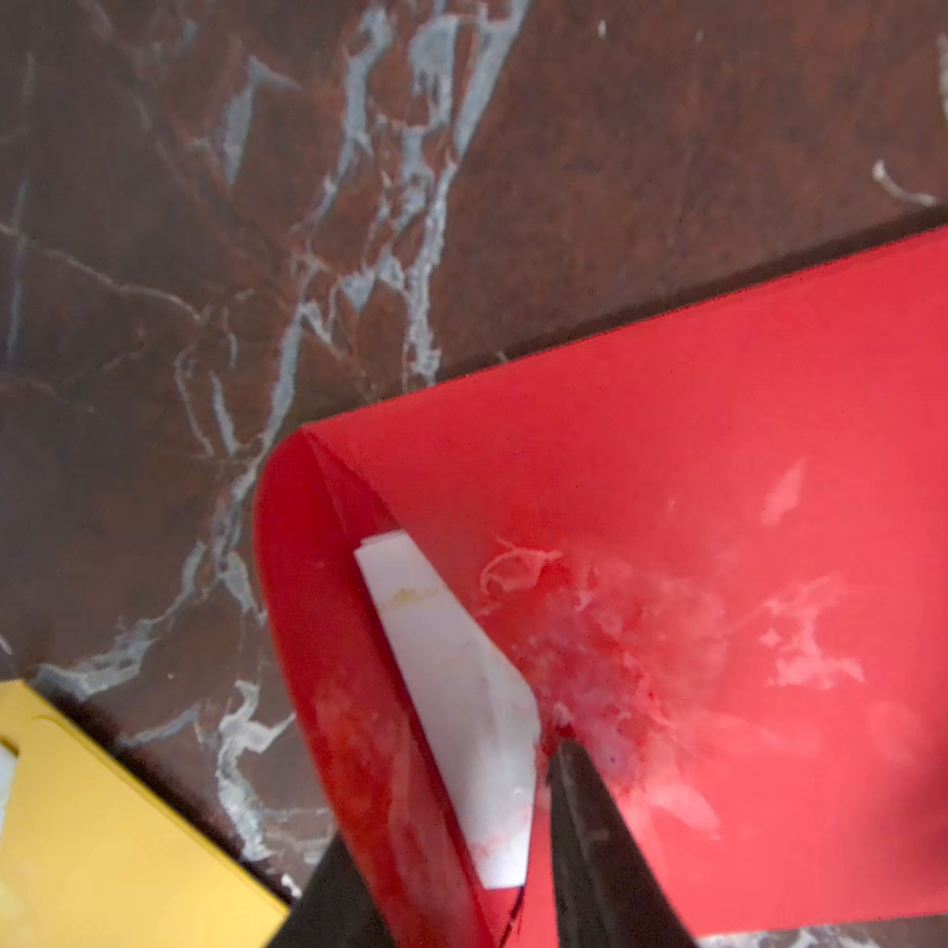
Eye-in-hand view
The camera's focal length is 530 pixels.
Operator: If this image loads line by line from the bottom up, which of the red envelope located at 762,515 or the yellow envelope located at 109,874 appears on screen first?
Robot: the yellow envelope
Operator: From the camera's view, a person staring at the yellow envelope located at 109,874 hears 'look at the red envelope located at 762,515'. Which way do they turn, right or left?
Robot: right
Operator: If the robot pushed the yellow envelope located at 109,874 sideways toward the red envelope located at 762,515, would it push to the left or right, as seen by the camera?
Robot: right
